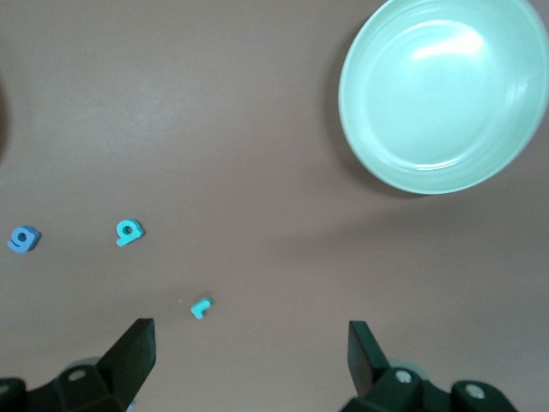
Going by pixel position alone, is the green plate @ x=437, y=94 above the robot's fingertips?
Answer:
yes
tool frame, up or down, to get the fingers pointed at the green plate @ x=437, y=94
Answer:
up
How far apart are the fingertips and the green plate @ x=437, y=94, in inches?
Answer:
11.9
